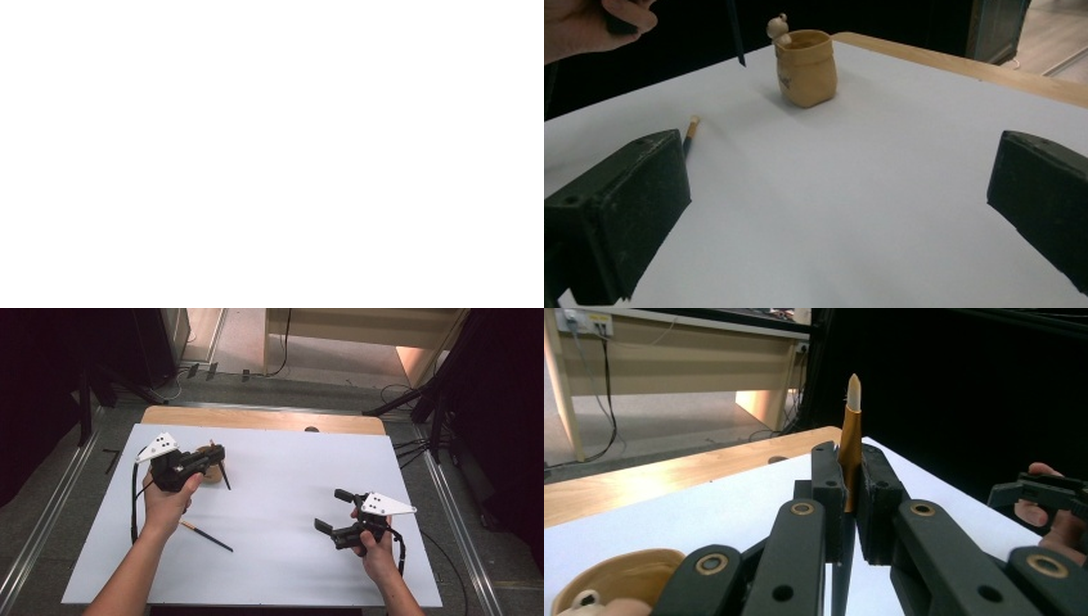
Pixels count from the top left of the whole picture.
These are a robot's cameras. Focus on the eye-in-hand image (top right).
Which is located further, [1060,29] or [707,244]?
[1060,29]

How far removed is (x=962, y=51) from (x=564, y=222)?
162.9 centimetres

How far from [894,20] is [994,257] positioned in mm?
1418

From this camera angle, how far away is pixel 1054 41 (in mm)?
2129

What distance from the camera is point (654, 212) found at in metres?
0.075

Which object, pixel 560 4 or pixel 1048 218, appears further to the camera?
pixel 560 4

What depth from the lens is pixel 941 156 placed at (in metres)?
0.282

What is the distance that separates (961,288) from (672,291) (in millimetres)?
189

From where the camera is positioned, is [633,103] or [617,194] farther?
[633,103]

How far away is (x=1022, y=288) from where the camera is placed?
17.8 centimetres

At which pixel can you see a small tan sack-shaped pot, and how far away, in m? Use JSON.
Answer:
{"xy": [806, 68], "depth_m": 0.359}

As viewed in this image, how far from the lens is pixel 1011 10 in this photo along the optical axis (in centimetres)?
159.2

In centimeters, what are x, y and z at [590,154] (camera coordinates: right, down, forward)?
(-27.3, 0.0, 37.3)

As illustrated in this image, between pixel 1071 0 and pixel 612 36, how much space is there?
3.849 metres

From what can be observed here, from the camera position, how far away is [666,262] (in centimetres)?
23.2

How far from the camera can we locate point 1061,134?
0.921 feet

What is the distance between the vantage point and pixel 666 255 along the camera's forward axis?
237 mm

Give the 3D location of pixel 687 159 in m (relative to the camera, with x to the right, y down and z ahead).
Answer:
(-0.140, 0.006, 0.338)
